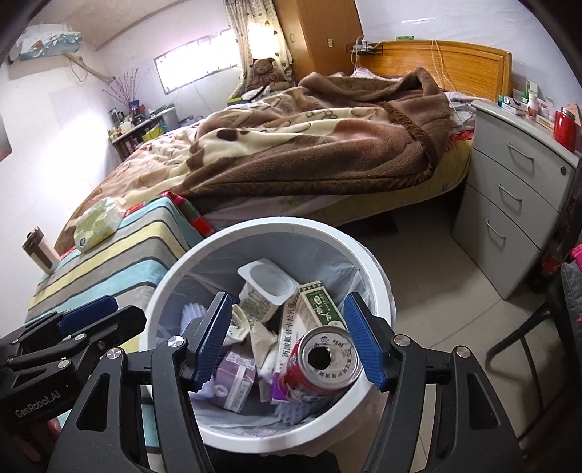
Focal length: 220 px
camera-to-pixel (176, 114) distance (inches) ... 83.0
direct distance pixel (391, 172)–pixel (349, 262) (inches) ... 14.5
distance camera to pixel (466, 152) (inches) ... 20.2
